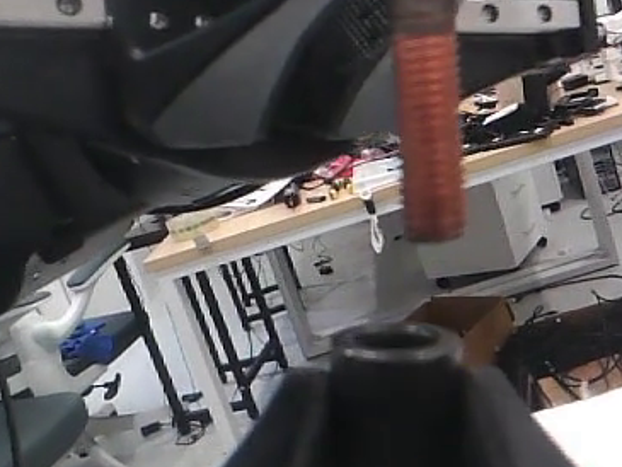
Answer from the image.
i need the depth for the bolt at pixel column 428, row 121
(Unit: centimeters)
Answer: 12 centimeters
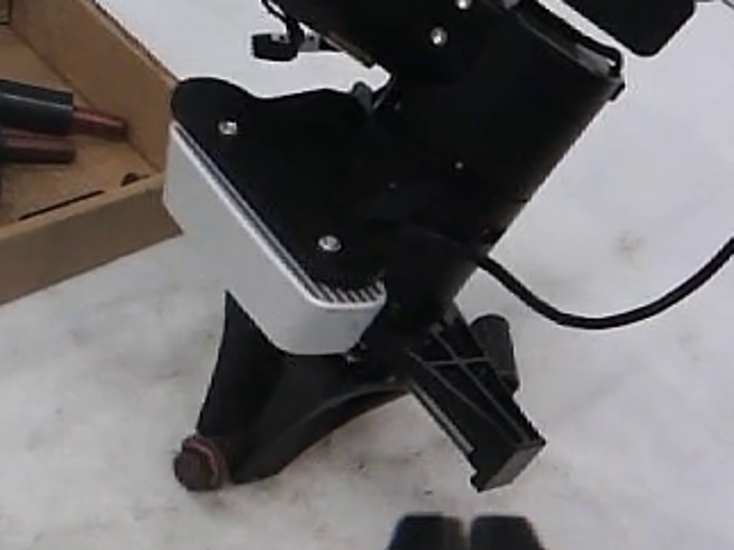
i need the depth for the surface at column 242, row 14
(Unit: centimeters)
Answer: 61 centimeters
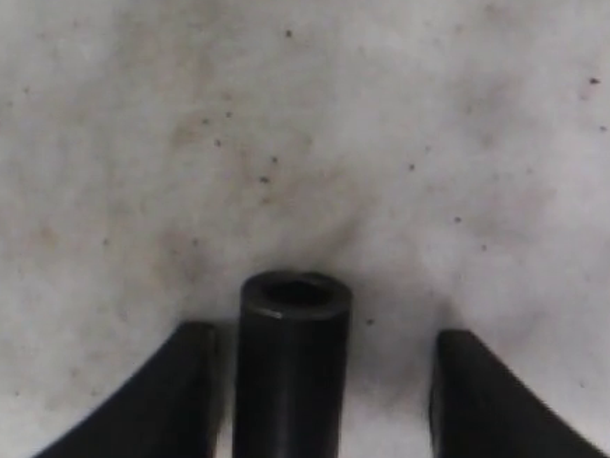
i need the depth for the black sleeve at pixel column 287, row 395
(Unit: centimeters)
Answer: 10 centimeters
